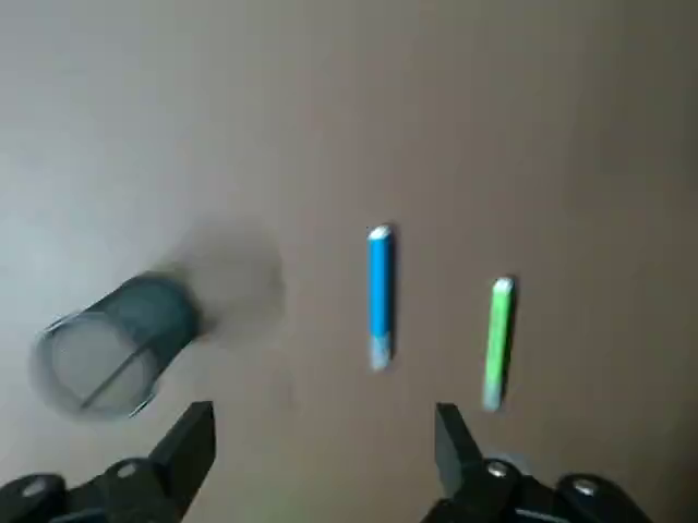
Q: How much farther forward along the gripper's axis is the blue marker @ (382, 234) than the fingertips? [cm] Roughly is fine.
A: 20 centimeters
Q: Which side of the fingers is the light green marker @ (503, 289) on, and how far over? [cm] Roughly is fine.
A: right: 14 centimeters
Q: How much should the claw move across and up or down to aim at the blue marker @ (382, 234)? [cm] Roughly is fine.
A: right: 3 centimeters; up: 6 centimeters
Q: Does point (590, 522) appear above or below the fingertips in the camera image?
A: below
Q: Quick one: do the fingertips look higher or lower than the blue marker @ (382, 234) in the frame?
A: lower
